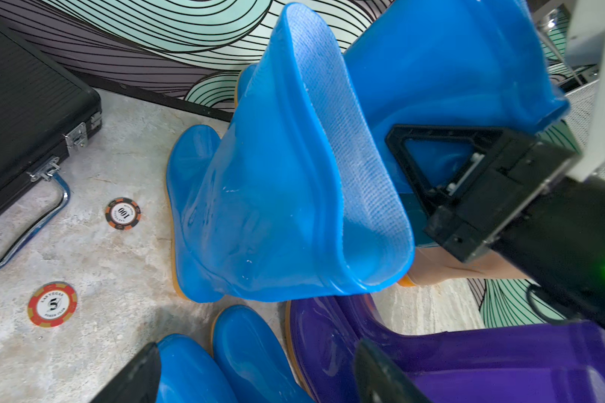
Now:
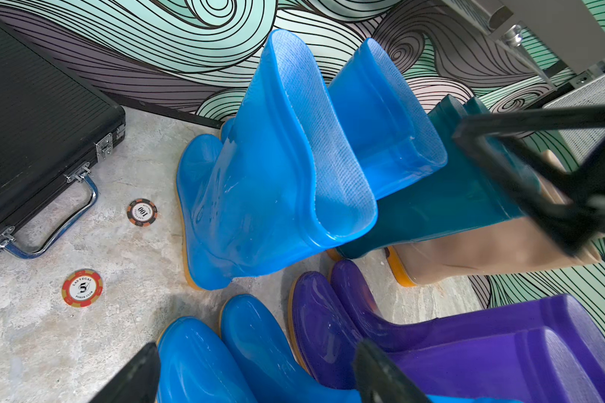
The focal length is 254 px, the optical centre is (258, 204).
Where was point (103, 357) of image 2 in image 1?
[79, 383]
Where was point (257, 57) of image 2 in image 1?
[253, 37]
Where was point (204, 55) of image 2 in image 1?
[193, 31]
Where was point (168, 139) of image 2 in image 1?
[153, 128]
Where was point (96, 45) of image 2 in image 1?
[63, 15]
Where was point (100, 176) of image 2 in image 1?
[73, 172]
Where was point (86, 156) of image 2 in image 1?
[54, 150]
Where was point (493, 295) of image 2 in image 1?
[488, 291]
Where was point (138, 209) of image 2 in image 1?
[118, 210]
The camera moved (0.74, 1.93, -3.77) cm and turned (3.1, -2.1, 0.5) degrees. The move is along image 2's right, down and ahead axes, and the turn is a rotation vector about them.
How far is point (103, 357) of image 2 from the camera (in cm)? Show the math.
In image 1: (79, 383)
Lens distortion: small, but non-square pixels can throw off triangulation
Depth by eye ~ 28.1 cm
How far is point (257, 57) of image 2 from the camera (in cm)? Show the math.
In image 1: (253, 37)
Lens distortion: small, but non-square pixels can throw off triangulation
Depth by eye ~ 43.5 cm
